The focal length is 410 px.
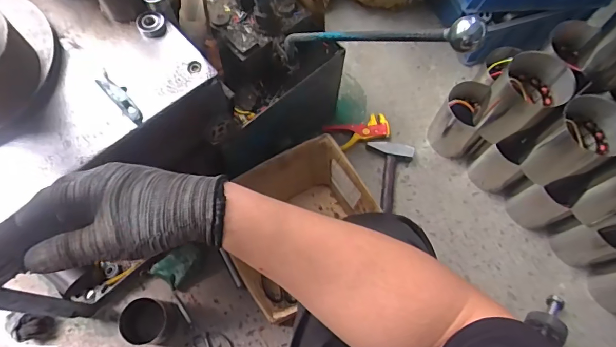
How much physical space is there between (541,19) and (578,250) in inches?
24.49

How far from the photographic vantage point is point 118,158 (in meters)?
0.55

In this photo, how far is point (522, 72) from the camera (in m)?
0.82

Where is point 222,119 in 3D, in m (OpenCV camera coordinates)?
(-0.140, -0.088, 0.669)

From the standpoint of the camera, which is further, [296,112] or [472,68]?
[472,68]

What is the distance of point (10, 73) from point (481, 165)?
0.94 meters

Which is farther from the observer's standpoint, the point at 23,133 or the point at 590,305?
the point at 590,305

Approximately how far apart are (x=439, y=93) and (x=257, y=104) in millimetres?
563

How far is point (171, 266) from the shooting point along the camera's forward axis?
0.91 metres

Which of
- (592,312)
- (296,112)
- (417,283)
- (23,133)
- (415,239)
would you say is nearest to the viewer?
(417,283)

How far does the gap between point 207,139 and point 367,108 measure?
1.819 feet

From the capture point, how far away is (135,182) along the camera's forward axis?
33.0cm

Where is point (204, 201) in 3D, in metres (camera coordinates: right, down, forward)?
(-0.083, 0.022, 0.328)

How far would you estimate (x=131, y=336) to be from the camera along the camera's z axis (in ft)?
2.62

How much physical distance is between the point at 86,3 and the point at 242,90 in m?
0.28

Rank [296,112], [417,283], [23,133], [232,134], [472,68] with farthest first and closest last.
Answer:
[472,68] > [296,112] > [232,134] > [23,133] > [417,283]

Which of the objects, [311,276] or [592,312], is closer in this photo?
[311,276]

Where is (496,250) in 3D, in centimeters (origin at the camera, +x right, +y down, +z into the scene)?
(45.1, 18.4, 98.3)

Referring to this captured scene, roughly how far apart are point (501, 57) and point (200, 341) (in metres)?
0.93

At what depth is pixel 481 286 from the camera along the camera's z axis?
932 mm

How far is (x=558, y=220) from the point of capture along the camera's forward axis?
91.8 cm

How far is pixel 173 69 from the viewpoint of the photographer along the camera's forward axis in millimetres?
591

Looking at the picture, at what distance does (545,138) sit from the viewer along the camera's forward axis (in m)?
0.79
